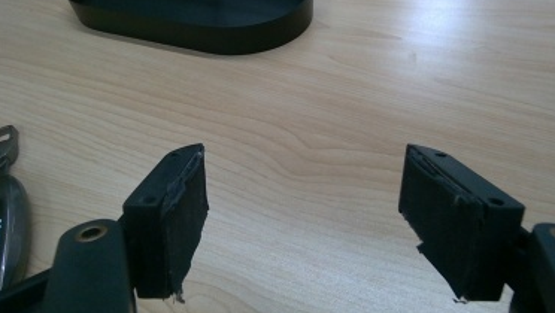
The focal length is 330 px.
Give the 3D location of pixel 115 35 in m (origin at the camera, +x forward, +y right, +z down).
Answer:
(0.344, -0.175, -0.132)

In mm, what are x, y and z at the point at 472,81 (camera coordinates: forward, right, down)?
(265, 161, -62)

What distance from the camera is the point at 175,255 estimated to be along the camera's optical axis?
0.073m

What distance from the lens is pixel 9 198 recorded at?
198 mm

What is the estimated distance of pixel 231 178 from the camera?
21.9 centimetres

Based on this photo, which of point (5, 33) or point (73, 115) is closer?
point (73, 115)

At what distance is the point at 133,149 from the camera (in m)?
0.239

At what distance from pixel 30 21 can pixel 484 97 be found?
1.594ft

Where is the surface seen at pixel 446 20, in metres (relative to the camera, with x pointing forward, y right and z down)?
(0.324, 0.172, -0.139)

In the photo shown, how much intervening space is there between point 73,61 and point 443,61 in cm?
35.1

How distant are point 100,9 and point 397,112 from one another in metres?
0.308

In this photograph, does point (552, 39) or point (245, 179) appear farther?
point (552, 39)

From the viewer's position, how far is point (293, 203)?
20.5 centimetres

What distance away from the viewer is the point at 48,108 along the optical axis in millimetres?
275

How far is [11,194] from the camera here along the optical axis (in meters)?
0.200

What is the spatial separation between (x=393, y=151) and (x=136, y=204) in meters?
0.194

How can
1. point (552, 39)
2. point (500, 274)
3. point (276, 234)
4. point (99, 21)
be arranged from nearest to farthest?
point (500, 274)
point (276, 234)
point (552, 39)
point (99, 21)

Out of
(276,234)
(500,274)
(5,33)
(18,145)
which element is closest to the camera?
(500,274)

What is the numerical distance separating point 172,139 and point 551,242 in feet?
0.742

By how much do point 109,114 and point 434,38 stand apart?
0.991ft

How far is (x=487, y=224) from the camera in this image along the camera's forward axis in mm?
67

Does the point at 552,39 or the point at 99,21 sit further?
the point at 99,21

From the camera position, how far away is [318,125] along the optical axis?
0.244m
